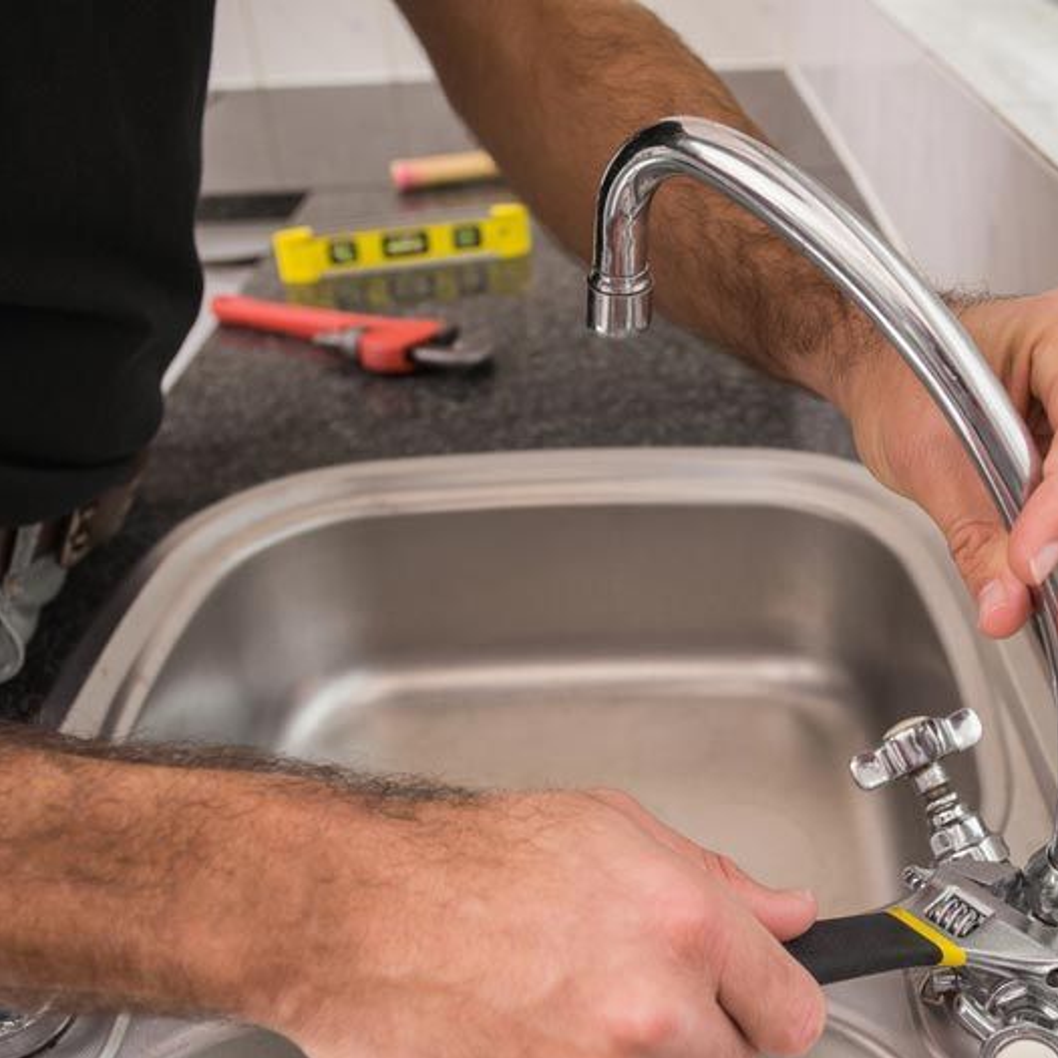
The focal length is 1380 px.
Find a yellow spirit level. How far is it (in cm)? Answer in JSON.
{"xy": [401, 244], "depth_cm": 97.9}
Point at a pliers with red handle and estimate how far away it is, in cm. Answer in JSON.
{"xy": [361, 334], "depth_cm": 85.8}
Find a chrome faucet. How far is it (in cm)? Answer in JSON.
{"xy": [966, 882], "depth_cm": 44.4}
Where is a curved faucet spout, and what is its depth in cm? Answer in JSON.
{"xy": [920, 353], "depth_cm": 37.1}
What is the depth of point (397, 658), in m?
0.792
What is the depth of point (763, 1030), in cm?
38.6
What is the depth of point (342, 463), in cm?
76.7
